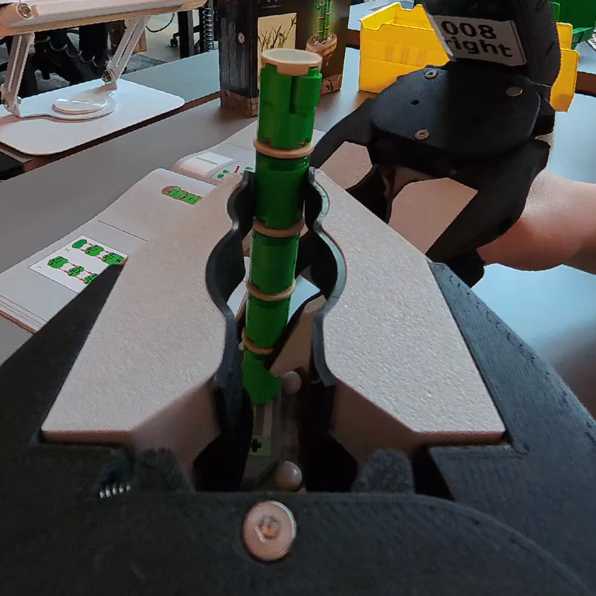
Seen from the camera, point (295, 202) lies at a depth of 5.2 inches.
Seen from the camera, the tall green bamboo stalk at (278, 203) lies at a depth of 5.1 inches.
Seen from the camera, point (270, 190) lies at a depth of 5.0 inches.
